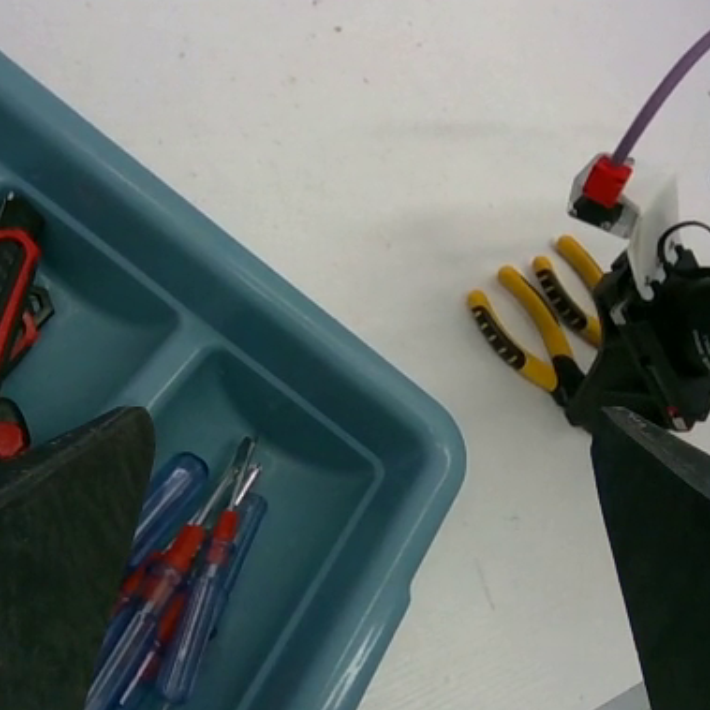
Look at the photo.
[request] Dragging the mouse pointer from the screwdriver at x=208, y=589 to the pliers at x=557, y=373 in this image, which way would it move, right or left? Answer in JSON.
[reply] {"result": "right"}
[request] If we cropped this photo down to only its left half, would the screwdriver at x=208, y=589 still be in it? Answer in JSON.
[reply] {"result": "yes"}
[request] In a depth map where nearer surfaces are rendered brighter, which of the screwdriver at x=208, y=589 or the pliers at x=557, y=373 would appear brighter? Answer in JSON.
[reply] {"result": "the screwdriver"}
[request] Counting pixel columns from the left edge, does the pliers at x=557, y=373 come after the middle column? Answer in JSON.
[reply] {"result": "yes"}
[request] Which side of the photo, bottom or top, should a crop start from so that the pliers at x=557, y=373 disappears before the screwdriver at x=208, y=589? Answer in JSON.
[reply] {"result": "top"}
